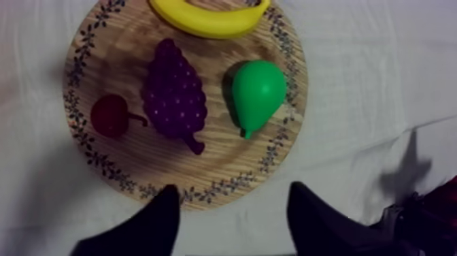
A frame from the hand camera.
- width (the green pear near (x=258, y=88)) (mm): 63
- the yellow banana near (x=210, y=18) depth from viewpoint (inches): 11.3
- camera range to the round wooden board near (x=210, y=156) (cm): 34.7
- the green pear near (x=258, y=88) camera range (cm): 28.7
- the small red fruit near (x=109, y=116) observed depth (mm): 272
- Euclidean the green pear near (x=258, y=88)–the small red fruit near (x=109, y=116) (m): 0.169
